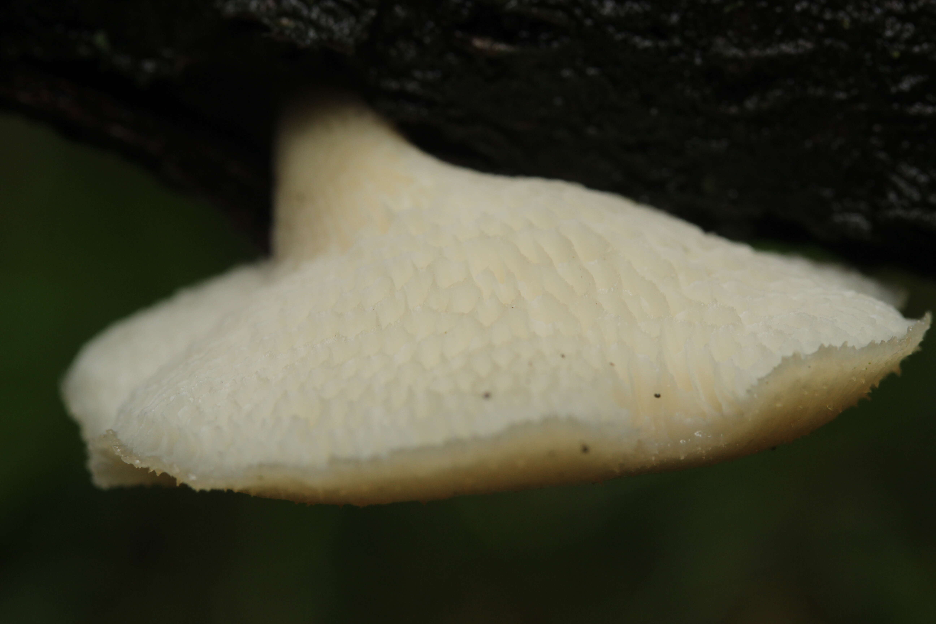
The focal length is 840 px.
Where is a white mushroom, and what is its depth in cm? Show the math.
Location: (470, 340)
Opposite edges: (77, 359), (929, 320)
Apparent span = √((929 − 77)² + (359 − 320)²) = 853 px
Actual span ≈ 4.0 cm
Distance from the camera = focal length × actual span / apparent span = 840 × 4.0 / 853 = 3.9 cm
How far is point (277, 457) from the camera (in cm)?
3.5
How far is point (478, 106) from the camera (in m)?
0.054
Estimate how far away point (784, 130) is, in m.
0.051
